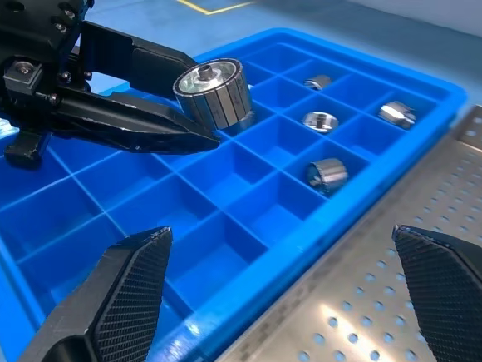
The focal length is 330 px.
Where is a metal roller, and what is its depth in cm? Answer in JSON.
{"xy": [212, 91], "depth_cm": 15.8}
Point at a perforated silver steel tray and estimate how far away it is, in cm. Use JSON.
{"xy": [339, 337], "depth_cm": 20.5}
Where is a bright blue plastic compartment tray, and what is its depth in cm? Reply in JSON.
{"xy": [242, 210], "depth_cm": 24.1}
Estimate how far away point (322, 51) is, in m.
0.38
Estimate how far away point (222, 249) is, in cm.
24.0
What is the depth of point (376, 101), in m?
0.32
